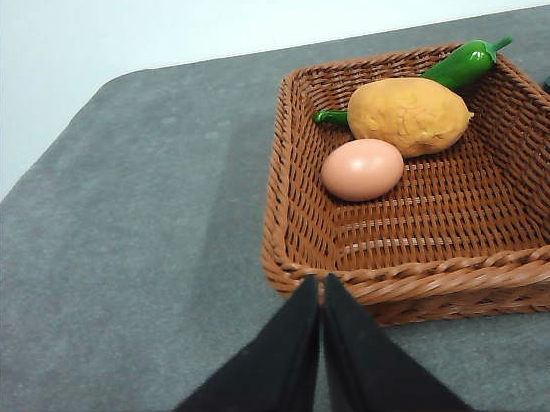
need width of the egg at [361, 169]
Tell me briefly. About 2.3 inches across.
